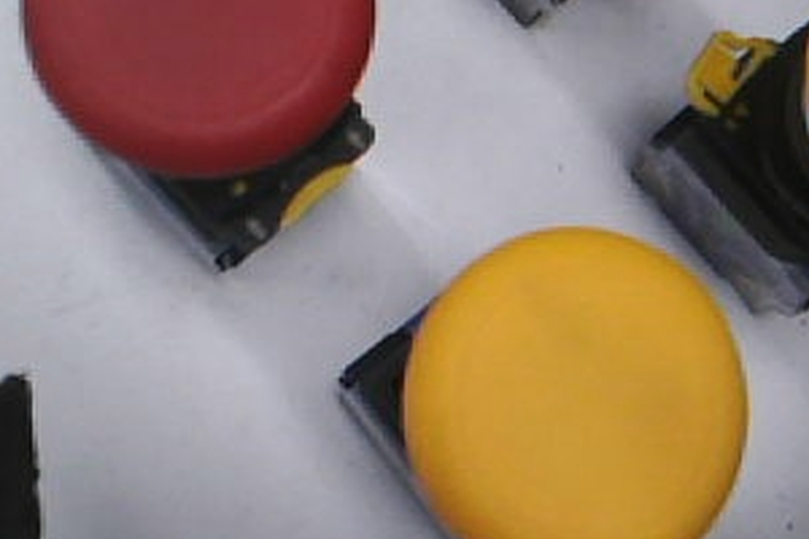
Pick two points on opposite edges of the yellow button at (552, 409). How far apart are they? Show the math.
Physical size ≈ 3.7 cm
Edges: (405, 409), (745, 409)
Size in the image = 745 - 405 = 340 px
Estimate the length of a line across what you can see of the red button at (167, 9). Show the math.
Physical size ≈ 3.7 cm
Edges: (25, 9), (373, 9)
Size in the image = 373 - 25 = 348 px
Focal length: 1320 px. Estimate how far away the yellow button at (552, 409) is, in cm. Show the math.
Depth = focal length · physical size / size in the image = 1320 · 3.7 / 340 = 14.4 cm
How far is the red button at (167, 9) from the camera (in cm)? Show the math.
Depth = focal length · physical size / size in the image = 1320 · 3.7 / 348 = 14.0 cm
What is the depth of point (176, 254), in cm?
21.2
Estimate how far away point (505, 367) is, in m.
0.14
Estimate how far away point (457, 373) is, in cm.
14.0
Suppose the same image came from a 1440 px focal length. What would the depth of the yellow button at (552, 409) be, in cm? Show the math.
Depth = focal length · physical size / size in the image = 1440 · 3.7 / 340 = 15.7 cm
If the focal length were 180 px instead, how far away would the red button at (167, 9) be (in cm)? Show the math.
Depth = focal length · physical size / size in the image = 180 · 3.7 / 348 = 1.9 cm
